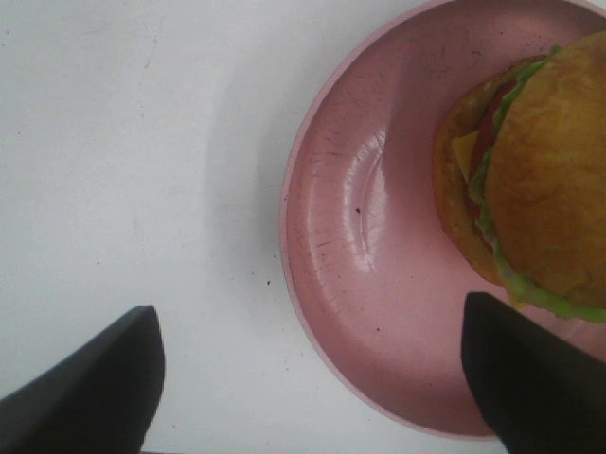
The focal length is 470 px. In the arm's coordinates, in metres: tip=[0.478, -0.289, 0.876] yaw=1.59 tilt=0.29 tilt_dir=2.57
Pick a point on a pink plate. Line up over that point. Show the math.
Pink plate: at (369, 237)
Spot straight below the gripper: (261, 245)
Error right in the picture ≈ 0.053 m
Error up in the picture ≈ 0.003 m
Picture right, in the arm's axes = (cos(yaw), sin(yaw)) = (cos(1.59), sin(1.59)) = (-0.019, 1.000)
Picture up, in the arm's axes = (-sin(yaw), cos(yaw)) = (-1.000, -0.019)
Move = error right × picture right + error up × picture up = 0.053 × (-0.019, 1.000) + 0.003 × (-1.000, -0.019) = (-0.004, 0.053) m
Target = tip + move = (0.478, -0.289) + (-0.004, 0.053) = (0.474, -0.236) m
Distance to move = √((-0.004)² + 0.053²) = 0.053 m
Lined up before moving (within 0.02 m)? 0.053 ≥ 0.02, so no
